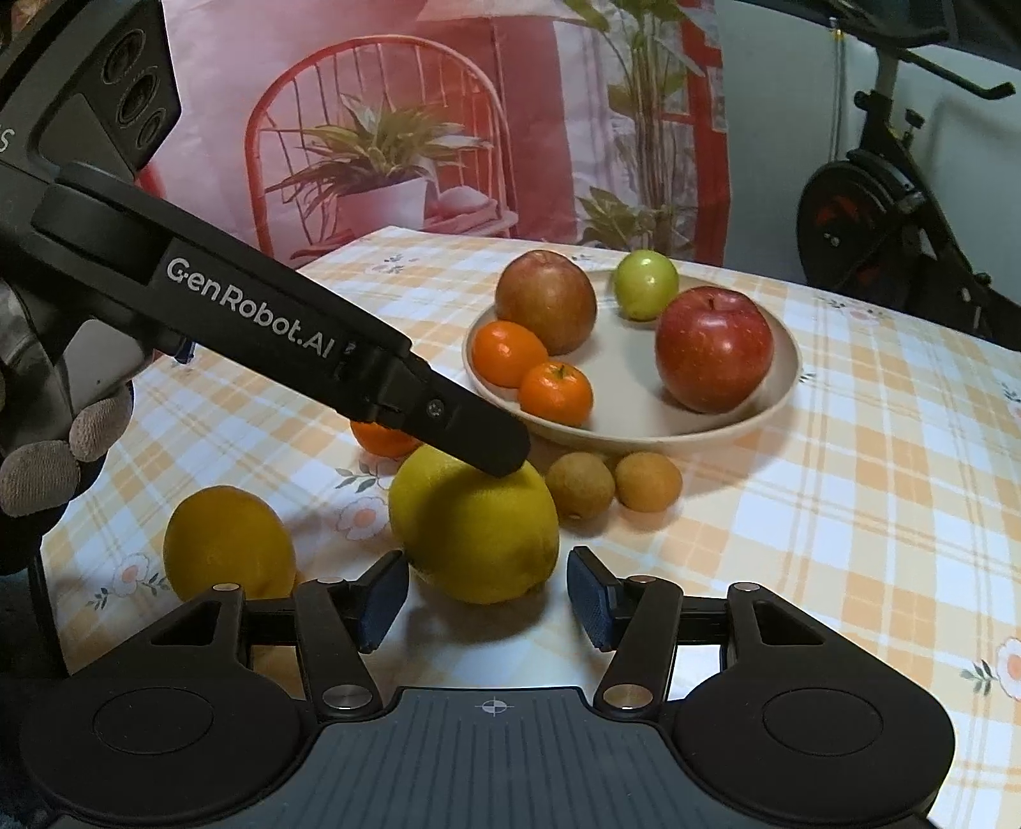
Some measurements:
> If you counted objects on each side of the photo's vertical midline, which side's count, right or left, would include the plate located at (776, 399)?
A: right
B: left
A
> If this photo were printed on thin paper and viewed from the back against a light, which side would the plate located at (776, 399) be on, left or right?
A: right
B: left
B
